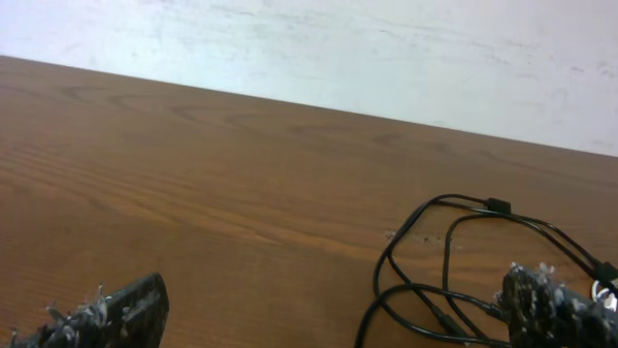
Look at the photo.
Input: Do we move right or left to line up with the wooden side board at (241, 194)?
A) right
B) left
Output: B) left
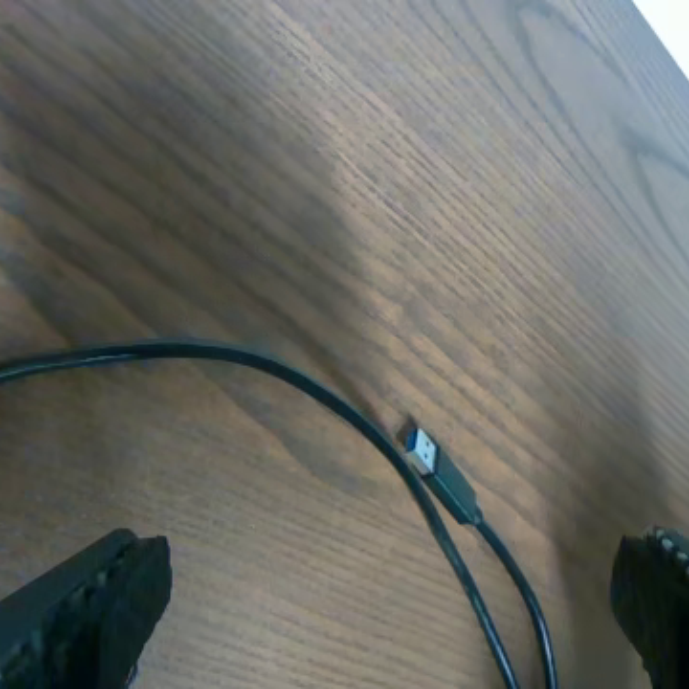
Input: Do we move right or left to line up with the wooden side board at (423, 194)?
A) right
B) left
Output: A) right
